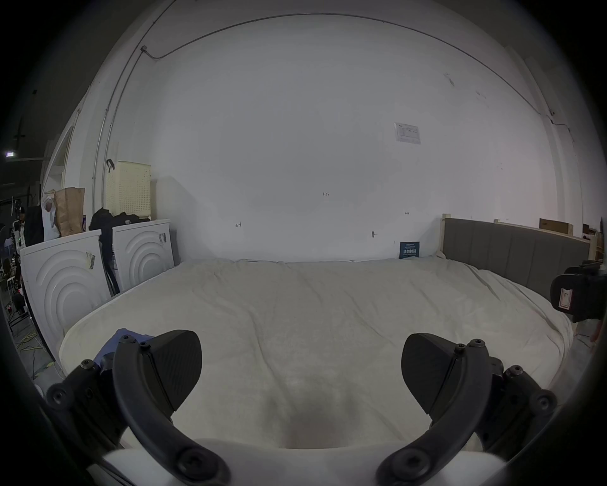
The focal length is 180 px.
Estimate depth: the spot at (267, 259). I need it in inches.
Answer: 51 inches.
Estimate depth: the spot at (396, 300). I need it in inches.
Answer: 24 inches.
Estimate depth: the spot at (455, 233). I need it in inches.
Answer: 38 inches.
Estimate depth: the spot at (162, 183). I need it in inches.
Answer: 49 inches.
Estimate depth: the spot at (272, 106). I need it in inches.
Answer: 43 inches.
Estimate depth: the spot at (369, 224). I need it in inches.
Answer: 48 inches.
